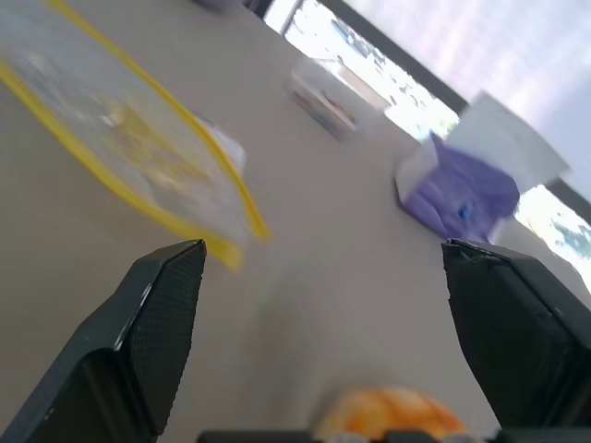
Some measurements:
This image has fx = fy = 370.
Input: Please report the distance between the lens and the surface at 126,392. (in cm) Tell me briefly.
Output: Approximately 6.1 cm.
Input: How far is the surface at 89,320 from me, looking through this camera? (in cm) Tell me briefly.
Output: It's 6.2 cm away.
Input: Which has the larger distance to the camera, the surface at 320,60 or the surface at 398,220? Tell me briefly.
Output: The surface at 320,60, I'd say.
Input: The surface at 272,104 or the surface at 196,289: which one is nearer the camera? Tell me briefly.
Output: The surface at 196,289, it seems.
